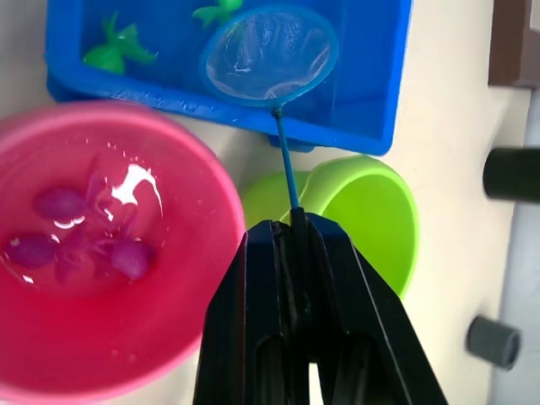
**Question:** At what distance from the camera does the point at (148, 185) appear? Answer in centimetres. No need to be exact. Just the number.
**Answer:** 18

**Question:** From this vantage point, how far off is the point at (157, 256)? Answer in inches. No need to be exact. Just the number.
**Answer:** 7

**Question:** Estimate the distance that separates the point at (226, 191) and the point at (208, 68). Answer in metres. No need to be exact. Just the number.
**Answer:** 0.06

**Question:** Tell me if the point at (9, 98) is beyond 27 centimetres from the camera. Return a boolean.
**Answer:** False

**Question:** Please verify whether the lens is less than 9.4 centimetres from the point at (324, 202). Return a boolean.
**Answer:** False

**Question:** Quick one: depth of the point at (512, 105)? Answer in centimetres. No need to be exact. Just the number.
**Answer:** 48

